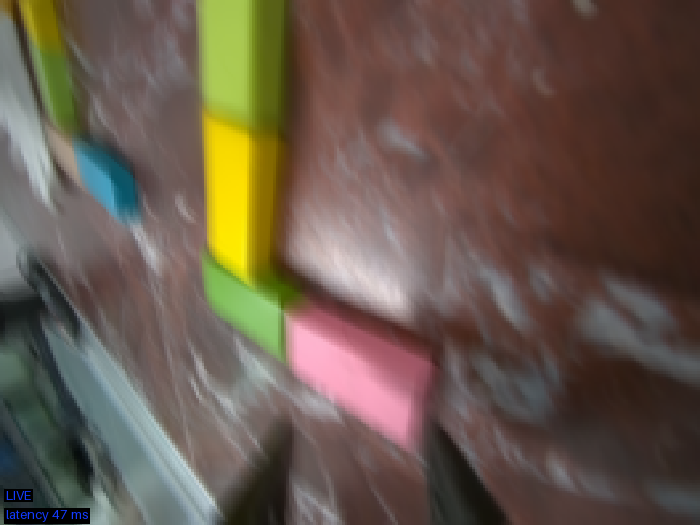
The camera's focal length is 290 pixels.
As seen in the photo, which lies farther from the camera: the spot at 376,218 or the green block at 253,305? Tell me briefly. The green block at 253,305 is further away.
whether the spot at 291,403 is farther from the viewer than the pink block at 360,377 Yes.
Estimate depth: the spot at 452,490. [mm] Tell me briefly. 68 mm from the camera.
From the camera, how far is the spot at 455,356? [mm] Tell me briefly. Close to 100 mm.
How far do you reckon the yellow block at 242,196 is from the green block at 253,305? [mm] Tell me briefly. Close to 47 mm.
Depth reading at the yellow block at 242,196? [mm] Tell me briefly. About 120 mm.
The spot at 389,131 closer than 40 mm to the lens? No.
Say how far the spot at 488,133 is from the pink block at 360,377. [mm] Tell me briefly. 85 mm
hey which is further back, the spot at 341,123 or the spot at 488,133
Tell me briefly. The spot at 341,123 sits farther back.
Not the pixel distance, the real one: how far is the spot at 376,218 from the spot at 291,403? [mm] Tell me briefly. They're about 123 mm apart.
